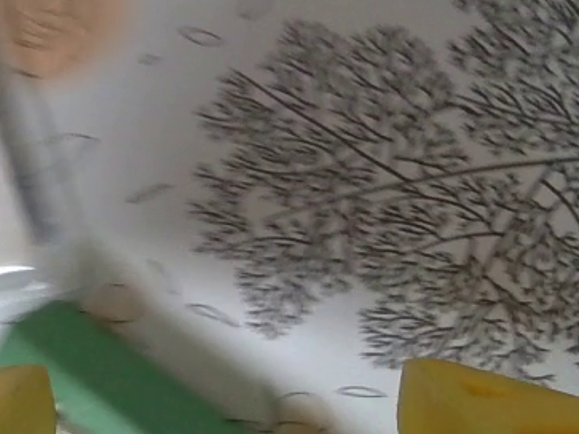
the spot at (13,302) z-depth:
12.9 cm
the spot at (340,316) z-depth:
11.8 cm
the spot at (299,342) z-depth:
12.0 cm
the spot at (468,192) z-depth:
11.2 cm
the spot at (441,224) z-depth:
11.3 cm
